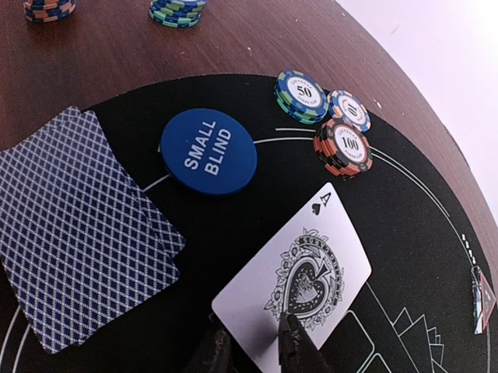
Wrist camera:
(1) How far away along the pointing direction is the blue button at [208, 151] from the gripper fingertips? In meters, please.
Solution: Approximately 0.056 meters.
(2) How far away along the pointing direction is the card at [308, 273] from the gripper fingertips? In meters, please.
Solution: Approximately 0.022 meters.
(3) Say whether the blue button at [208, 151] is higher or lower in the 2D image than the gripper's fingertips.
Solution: In the 2D image, the blue button at [208, 151] appears higher than the gripper's fingertips.
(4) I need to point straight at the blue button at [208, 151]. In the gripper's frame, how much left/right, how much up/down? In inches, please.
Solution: It's 0.9 inches to the left and 2.1 inches up in the gripper's frame.
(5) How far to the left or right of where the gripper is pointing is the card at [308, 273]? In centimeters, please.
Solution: Roughly 2.3 centimeters to the right.
